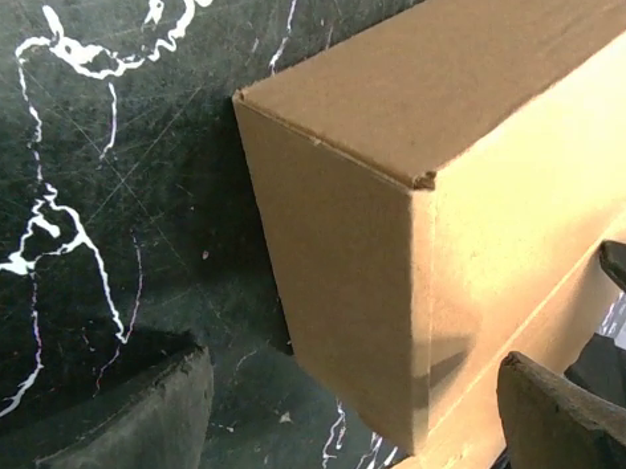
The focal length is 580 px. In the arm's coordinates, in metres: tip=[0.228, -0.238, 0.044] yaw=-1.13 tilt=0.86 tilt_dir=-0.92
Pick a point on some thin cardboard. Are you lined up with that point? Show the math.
Thin cardboard: at (467, 143)
Going straight down, the gripper lands at: (351, 362)
Gap right in the image ≈ 0.008 m
Gap up in the image ≈ 0.065 m
Image right, in the arm's axes = (cos(yaw), sin(yaw)) = (cos(-1.13), sin(-1.13)) = (0.427, -0.904)
Image up, in the arm's axes = (-sin(yaw), cos(yaw)) = (0.904, 0.427)
Move = gap right · image right + gap up · image up = 0.008 · (0.427, -0.904) + 0.065 · (0.904, 0.427) = (0.062, 0.021) m
Target = tip + move = (0.228, -0.238) + (0.062, 0.021) = (0.290, -0.217) m
Distance to move = √(0.062² + 0.021²) = 0.065 m
Lined up (within 0.02 m)? 0.065 ≥ 0.02, so no
